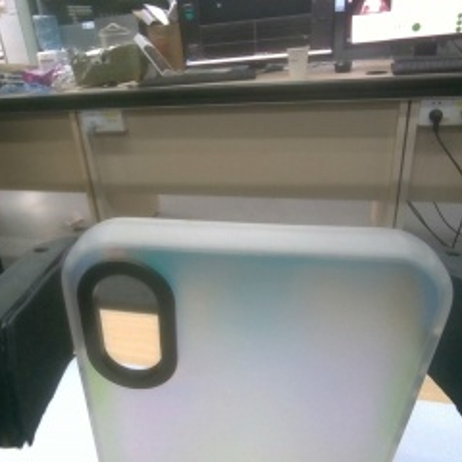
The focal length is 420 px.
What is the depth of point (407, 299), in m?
0.073
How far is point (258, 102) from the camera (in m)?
1.427
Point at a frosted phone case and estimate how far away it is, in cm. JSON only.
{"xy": [305, 307], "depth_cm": 7.5}
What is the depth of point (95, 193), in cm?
176.0
